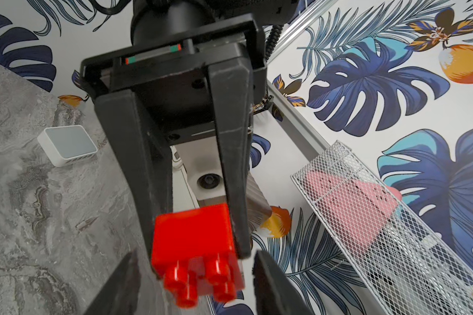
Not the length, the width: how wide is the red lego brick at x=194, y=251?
Roughly 31 millimetres.
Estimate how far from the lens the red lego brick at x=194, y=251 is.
Roughly 94 millimetres.
